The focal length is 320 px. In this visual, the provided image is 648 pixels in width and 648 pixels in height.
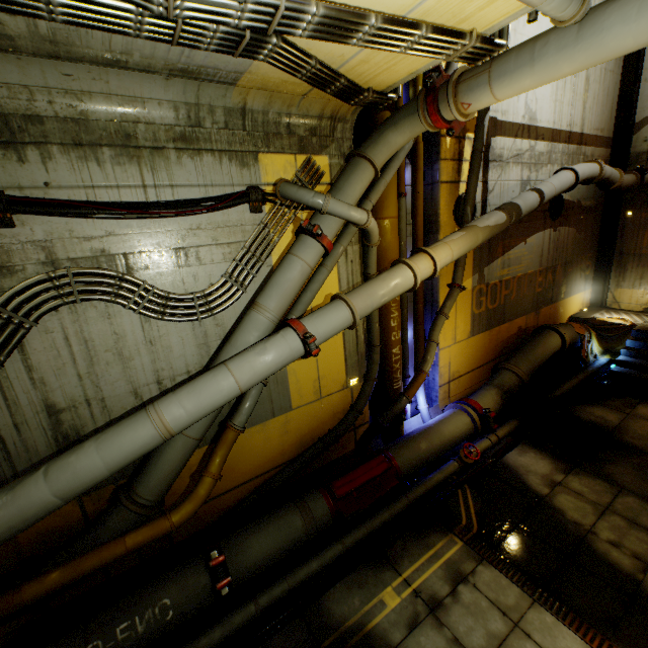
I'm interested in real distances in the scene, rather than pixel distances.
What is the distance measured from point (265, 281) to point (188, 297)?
1.26m

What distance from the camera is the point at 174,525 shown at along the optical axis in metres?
4.26

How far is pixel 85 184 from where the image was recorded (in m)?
3.96

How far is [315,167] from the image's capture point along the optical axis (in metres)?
5.51

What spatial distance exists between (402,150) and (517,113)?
4.77 m

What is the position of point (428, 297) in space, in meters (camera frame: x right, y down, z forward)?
(2.67, -0.68, 8.26)

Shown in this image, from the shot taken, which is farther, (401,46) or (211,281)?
(211,281)

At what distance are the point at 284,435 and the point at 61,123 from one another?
561cm

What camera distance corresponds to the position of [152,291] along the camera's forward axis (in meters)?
4.48

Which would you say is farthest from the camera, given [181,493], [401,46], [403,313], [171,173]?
[403,313]

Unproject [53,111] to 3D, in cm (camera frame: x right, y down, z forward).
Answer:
(-307, -240, 367)

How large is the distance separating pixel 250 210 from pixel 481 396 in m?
6.97

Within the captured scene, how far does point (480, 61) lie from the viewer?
396cm

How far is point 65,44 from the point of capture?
122 inches

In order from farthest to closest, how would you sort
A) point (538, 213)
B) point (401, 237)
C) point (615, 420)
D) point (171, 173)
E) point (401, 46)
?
point (538, 213) → point (615, 420) → point (401, 237) → point (171, 173) → point (401, 46)

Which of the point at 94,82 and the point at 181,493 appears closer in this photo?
the point at 94,82

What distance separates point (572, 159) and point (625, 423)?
8069 millimetres

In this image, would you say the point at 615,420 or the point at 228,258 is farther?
the point at 615,420

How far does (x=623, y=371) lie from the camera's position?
9922 mm

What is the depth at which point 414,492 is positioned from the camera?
6.16 metres

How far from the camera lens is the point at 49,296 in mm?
3900

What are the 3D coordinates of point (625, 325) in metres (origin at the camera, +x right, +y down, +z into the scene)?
(10.25, 0.05, 11.02)

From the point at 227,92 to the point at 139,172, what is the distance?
62.9 inches
